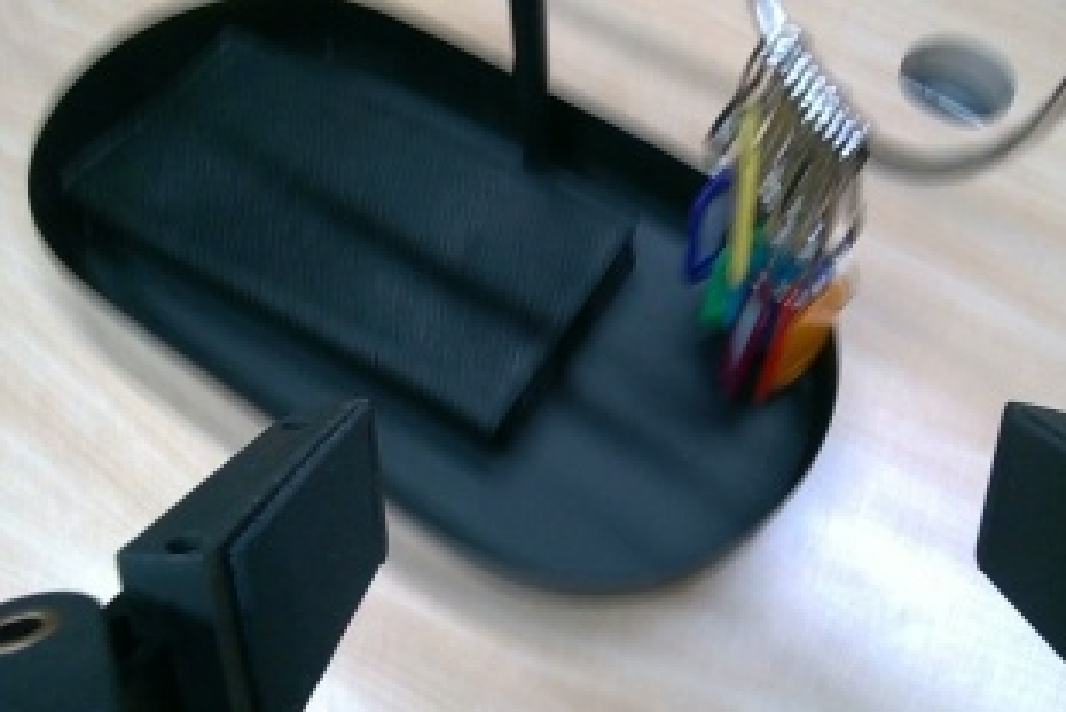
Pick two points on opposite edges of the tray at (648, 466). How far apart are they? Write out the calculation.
Real size ≈ 29.6 cm
Edges: (118, 45), (782, 500)
Size in the image = √((782 − 118)² + (500 − 45)²) = 805 px
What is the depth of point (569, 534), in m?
0.237
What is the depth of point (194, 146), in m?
0.295
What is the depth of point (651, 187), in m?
0.280
